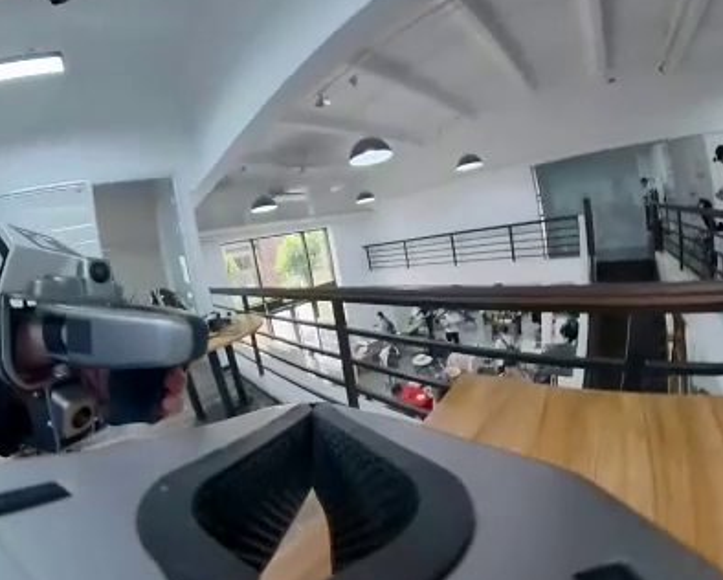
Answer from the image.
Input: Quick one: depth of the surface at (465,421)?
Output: approx. 57.9 centimetres
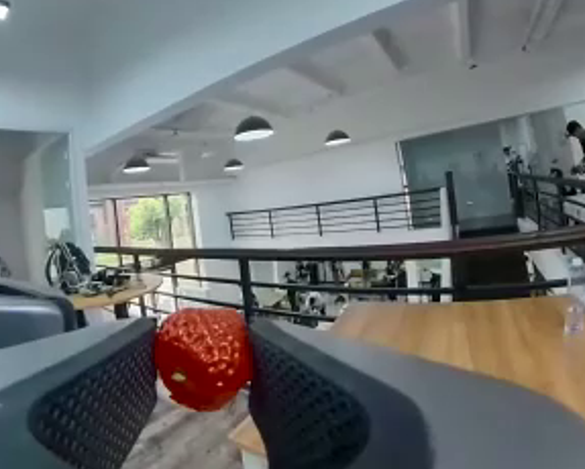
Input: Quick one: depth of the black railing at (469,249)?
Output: approx. 117.8 centimetres
